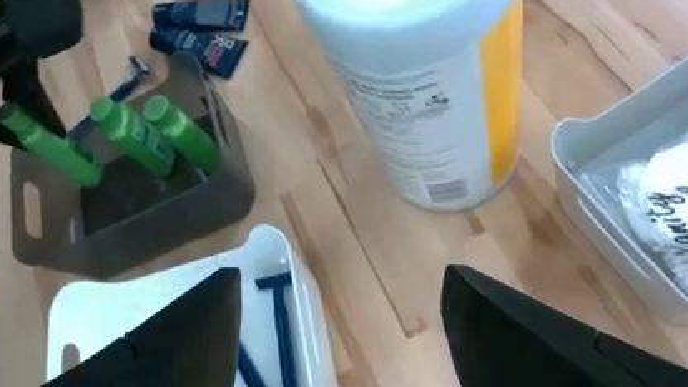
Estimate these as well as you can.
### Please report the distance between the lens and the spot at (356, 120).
Around 18.6 in.

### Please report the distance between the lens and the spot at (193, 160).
Around 17.7 in.

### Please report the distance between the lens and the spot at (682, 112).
Around 15.3 in.

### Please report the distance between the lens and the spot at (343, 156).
Around 18.2 in.

